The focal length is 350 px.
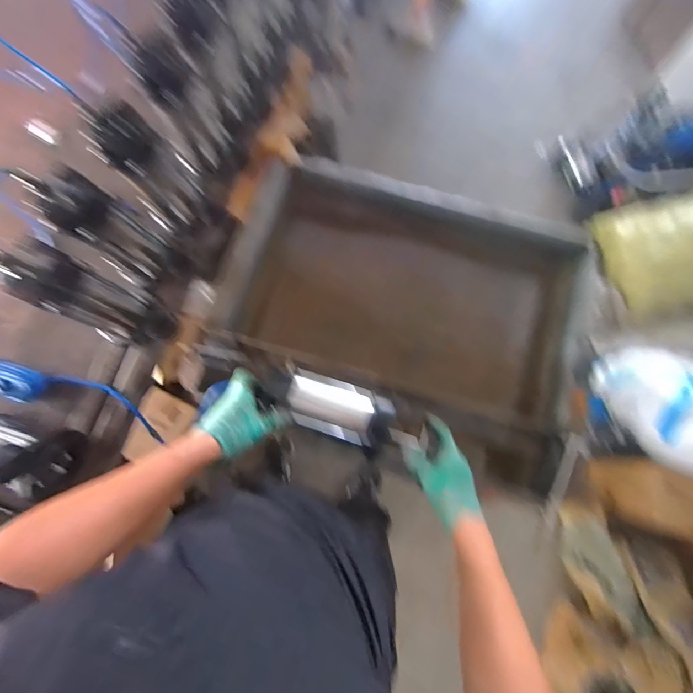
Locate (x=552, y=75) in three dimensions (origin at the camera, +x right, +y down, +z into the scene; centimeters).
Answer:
(114.6, -150.5, 192.5)

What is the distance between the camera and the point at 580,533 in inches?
47.35

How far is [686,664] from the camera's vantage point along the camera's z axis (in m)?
0.919

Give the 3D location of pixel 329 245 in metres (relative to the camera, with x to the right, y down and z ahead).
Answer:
(-0.040, -0.238, 0.826)

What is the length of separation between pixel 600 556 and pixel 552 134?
6.982 feet

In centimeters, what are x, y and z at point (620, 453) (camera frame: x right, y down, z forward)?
(92.2, 36.1, 115.2)

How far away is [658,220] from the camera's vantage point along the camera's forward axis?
129.3 cm

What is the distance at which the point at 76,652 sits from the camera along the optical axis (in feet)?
0.648

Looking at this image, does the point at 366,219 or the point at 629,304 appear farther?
the point at 629,304

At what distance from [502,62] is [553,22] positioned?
270 millimetres

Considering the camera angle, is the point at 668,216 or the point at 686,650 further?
the point at 668,216

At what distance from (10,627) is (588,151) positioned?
2.061 m

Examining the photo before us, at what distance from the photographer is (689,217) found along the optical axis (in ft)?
3.992

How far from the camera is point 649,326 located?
51.08 inches

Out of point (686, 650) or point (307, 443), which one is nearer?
point (307, 443)

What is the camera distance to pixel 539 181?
165.3 cm

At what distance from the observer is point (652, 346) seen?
133.5 cm

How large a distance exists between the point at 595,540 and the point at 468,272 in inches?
41.08

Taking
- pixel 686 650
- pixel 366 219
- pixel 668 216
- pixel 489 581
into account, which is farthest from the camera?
pixel 668 216

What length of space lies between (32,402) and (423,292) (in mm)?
823

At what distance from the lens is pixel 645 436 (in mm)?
1081

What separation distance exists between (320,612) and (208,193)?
81.5 cm

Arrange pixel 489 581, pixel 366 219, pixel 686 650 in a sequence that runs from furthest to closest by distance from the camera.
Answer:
pixel 686 650 → pixel 366 219 → pixel 489 581
